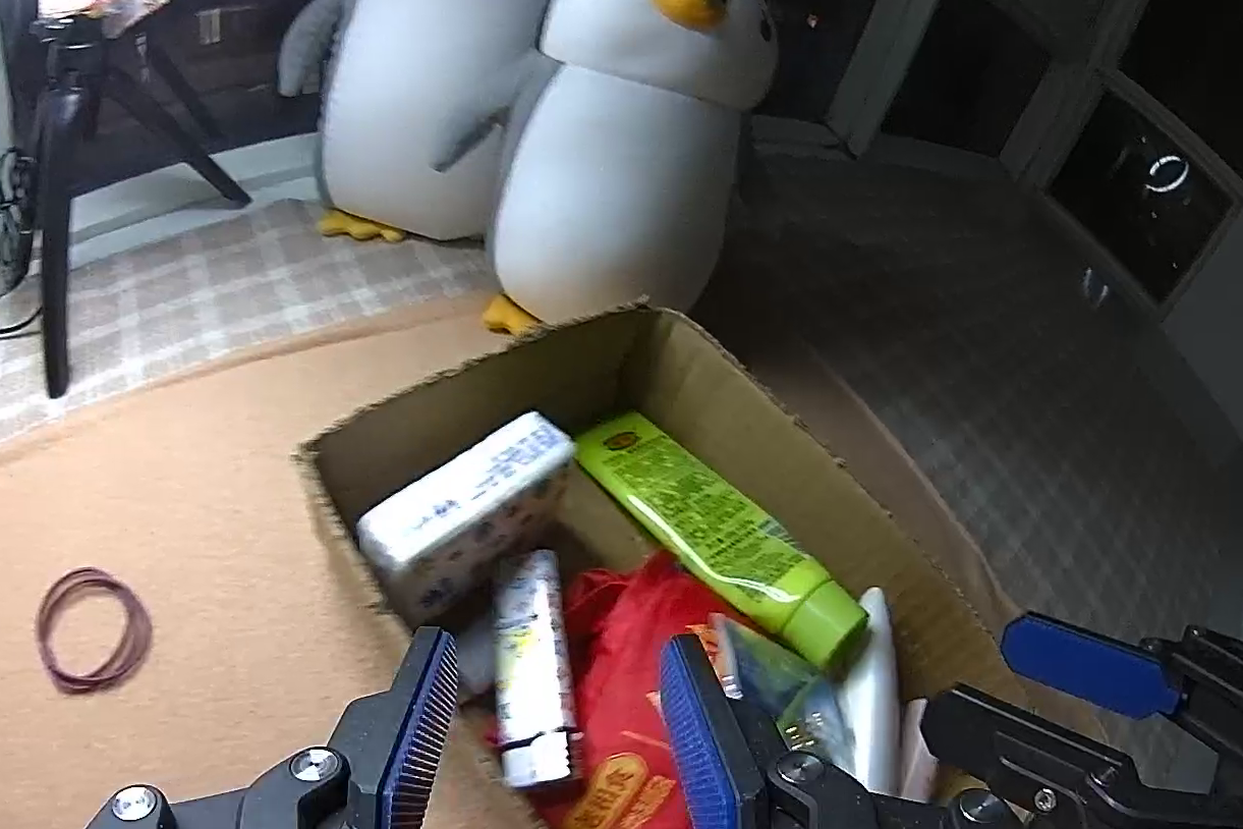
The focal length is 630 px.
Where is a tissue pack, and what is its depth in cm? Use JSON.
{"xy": [469, 515], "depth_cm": 18.9}
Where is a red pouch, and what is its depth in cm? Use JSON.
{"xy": [637, 734], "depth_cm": 17.5}
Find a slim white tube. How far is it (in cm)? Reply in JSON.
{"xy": [874, 712], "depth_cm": 18.2}
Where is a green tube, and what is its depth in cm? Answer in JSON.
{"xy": [719, 541], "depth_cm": 23.6}
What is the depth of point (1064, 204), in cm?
94.5
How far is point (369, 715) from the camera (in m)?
0.090
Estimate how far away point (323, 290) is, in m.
0.332
